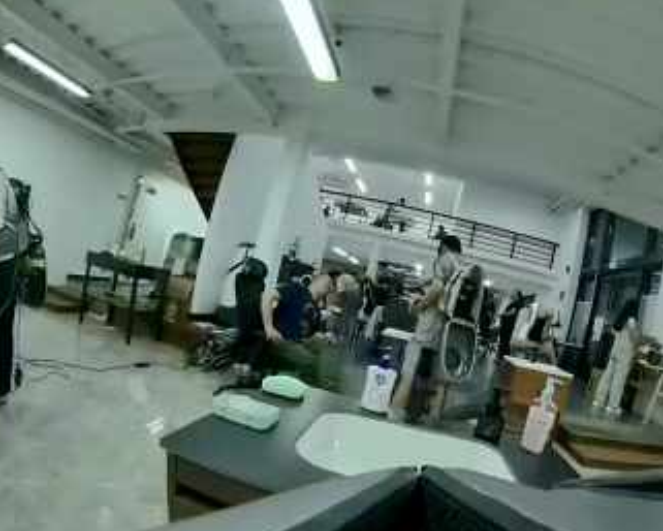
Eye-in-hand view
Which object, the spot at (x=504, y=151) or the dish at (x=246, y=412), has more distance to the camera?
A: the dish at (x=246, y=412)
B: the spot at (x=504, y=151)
B
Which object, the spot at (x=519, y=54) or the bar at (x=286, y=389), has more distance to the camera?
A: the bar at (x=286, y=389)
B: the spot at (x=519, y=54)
B
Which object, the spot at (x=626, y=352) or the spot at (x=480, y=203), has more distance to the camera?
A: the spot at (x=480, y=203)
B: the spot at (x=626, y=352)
A
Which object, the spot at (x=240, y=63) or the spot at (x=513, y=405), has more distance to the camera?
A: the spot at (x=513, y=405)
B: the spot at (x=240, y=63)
B
